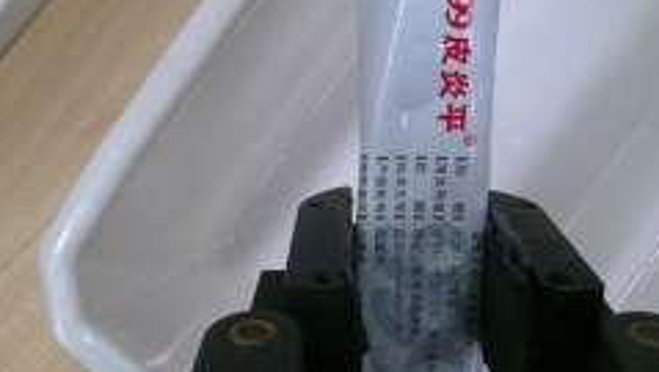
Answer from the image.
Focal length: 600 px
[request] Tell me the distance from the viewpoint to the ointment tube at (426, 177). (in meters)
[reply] 0.094
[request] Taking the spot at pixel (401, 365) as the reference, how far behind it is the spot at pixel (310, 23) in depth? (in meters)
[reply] 0.157
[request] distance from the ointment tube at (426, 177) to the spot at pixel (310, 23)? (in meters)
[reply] 0.170
